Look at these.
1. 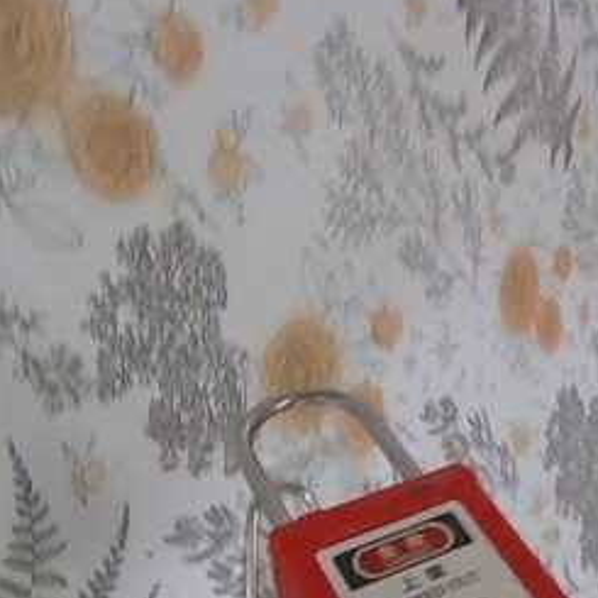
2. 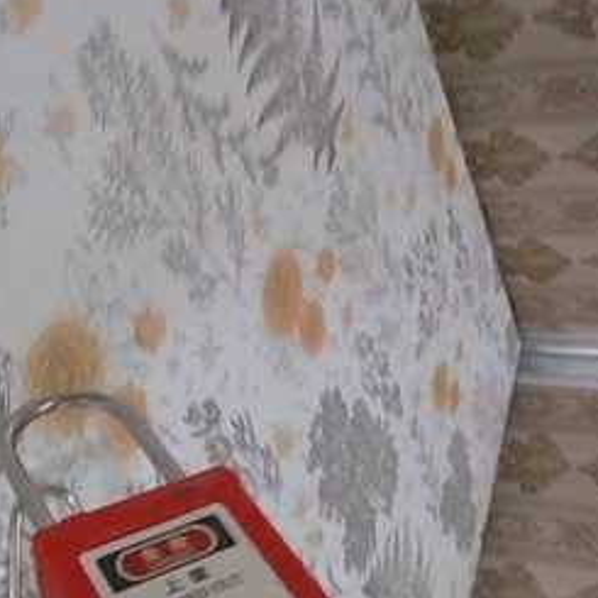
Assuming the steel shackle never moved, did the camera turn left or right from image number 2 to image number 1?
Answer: left
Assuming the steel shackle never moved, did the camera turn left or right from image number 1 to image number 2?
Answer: right
